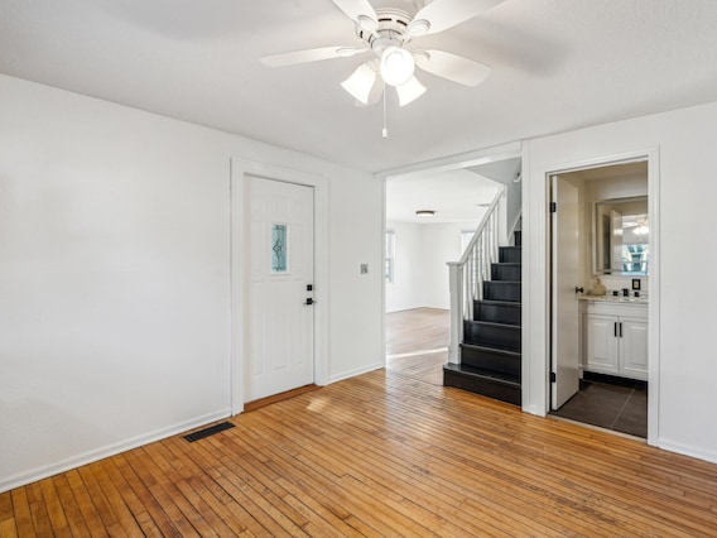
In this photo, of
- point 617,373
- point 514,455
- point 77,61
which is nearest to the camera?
point 77,61

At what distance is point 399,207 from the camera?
24.3ft

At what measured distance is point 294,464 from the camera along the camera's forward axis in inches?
95.5

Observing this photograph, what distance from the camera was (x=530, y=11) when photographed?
59.5 inches

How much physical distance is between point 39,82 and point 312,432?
9.50 ft

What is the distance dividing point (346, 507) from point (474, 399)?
6.10ft

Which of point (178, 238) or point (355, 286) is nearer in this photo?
point (178, 238)

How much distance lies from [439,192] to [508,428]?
3.83 meters

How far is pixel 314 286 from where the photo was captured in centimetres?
389

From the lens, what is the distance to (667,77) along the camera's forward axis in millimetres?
2032

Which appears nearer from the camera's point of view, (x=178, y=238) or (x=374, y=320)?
(x=178, y=238)

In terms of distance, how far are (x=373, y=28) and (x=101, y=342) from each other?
99.2 inches

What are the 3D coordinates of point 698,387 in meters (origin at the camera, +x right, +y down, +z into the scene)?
(2.30, 0.80, 2.41)

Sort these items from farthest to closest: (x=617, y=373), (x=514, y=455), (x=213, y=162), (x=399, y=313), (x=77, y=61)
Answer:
(x=399, y=313) > (x=617, y=373) > (x=213, y=162) > (x=514, y=455) > (x=77, y=61)

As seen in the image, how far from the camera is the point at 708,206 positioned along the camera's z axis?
2.35 meters

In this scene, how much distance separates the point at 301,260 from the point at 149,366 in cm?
161

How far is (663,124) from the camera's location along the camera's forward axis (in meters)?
2.51

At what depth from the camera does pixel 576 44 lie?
5.70ft

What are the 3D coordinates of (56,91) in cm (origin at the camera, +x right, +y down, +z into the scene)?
(-186, -109, 235)

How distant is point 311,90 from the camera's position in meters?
2.27

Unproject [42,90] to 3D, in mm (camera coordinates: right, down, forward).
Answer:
(-1907, -1079, 2305)

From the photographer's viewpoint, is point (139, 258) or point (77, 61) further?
point (139, 258)

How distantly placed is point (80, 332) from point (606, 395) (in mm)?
4459
